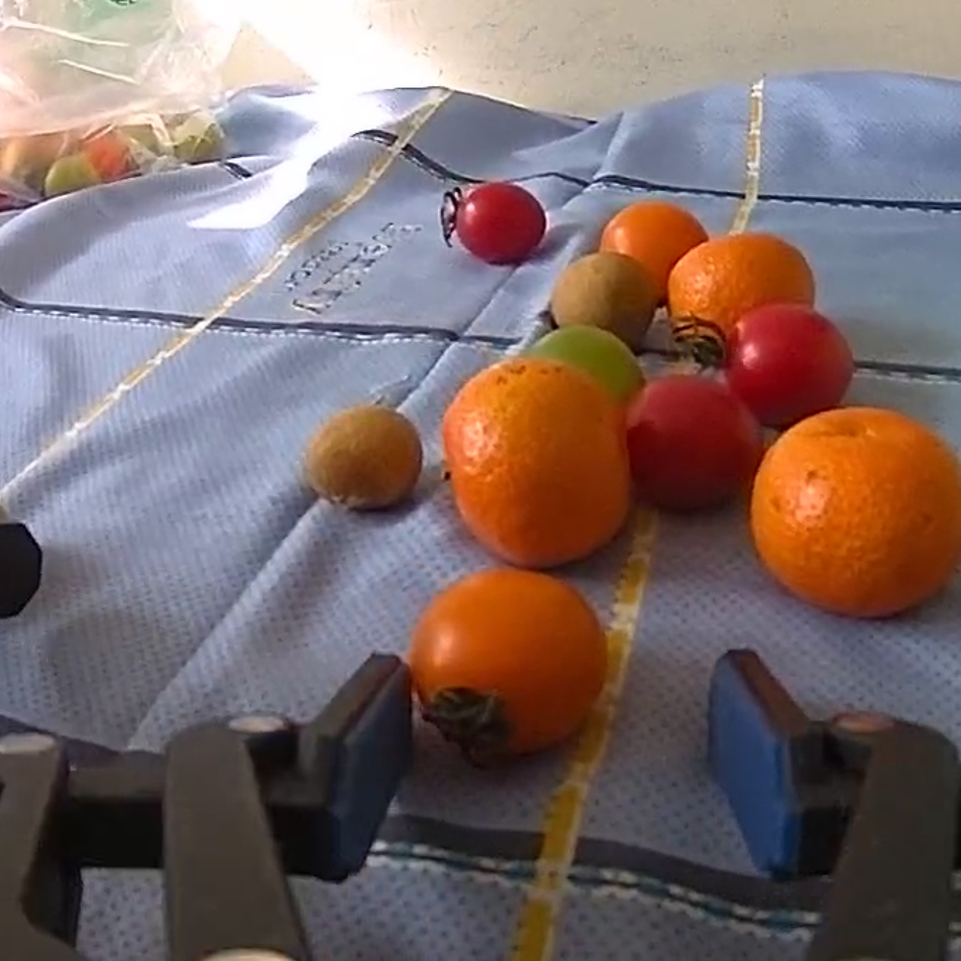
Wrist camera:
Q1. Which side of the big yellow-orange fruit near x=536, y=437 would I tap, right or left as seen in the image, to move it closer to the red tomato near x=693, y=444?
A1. Left.

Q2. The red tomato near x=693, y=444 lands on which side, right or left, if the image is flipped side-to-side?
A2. Left.

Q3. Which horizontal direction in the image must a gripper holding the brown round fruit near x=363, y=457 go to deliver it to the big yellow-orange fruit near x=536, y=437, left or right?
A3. Right.

